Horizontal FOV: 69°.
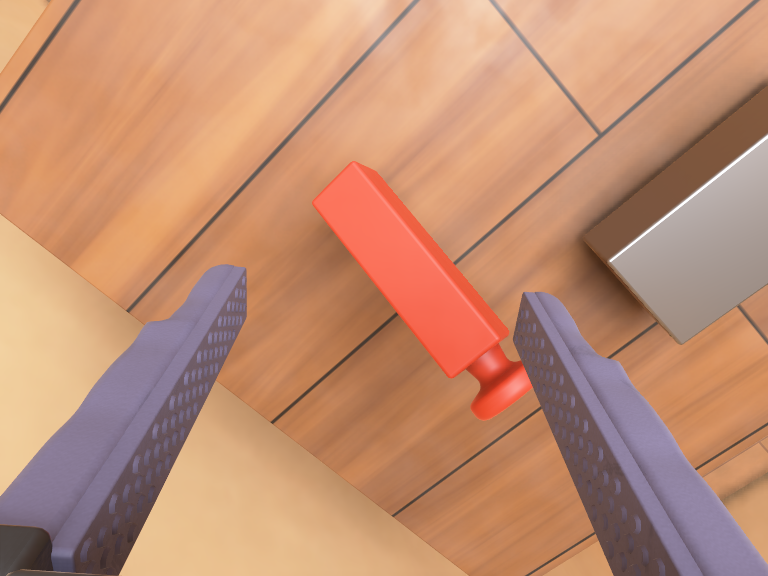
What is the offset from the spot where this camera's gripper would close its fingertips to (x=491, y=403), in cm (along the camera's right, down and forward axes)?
(4.3, 4.1, 5.4)

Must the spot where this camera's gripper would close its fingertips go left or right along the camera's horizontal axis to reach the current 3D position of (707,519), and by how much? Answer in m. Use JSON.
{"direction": "right", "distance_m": 0.050}

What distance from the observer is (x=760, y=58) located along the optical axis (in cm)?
29.4

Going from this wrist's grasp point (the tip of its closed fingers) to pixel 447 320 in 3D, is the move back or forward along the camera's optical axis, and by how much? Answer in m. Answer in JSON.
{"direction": "forward", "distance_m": 0.062}

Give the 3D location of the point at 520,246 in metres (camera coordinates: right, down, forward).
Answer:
(0.082, -0.025, 0.336)

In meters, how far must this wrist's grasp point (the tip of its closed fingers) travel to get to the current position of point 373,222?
0.080

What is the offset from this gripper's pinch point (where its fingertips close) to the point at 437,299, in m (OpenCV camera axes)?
(0.022, 0.000, 0.064)

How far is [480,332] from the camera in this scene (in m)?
0.226

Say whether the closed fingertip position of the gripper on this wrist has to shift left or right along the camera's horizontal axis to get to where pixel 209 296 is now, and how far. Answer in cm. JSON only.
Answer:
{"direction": "left", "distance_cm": 4.4}

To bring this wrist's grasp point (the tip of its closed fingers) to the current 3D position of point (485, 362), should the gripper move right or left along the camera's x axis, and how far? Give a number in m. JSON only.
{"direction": "right", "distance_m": 0.042}

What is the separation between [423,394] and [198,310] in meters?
0.264

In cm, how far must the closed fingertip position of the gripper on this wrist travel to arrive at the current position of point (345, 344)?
20.0

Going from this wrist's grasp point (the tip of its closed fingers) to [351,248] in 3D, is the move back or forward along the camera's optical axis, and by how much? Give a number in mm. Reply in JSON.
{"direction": "forward", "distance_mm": 77}

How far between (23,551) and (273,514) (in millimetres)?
525

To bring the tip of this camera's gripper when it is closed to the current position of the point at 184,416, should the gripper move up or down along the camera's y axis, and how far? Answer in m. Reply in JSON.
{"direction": "down", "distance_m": 0.021}

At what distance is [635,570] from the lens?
0.088 metres

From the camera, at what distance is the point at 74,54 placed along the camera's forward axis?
29.4cm

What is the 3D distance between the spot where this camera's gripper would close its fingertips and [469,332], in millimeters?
70

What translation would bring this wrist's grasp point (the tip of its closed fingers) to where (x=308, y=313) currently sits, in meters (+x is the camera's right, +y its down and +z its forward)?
(-0.047, 0.011, 0.187)

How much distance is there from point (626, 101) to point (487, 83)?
7.6 cm
